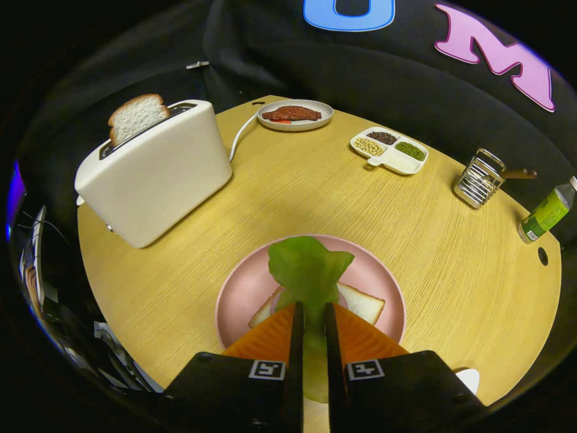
[INFO] the spot at pixel [233, 320] observed depth: 7 inches
[INFO] the spot at pixel [344, 243] depth: 9 inches
[INFO] the spot at pixel [294, 81] depth estimate: 23 inches
[INFO] depth at the spot at pixel [485, 189]: 10 inches
[INFO] distance camera to the spot at pixel [380, 180]: 13 inches
[INFO] Euclidean distance the spot at pixel [294, 81] to the spot at pixel [380, 180]: 22 inches
[INFO] Euclidean the spot at pixel [233, 320]–the spot at pixel [489, 192]: 18 inches
[INFO] camera-to-spot at pixel [341, 328] distance: 4 inches
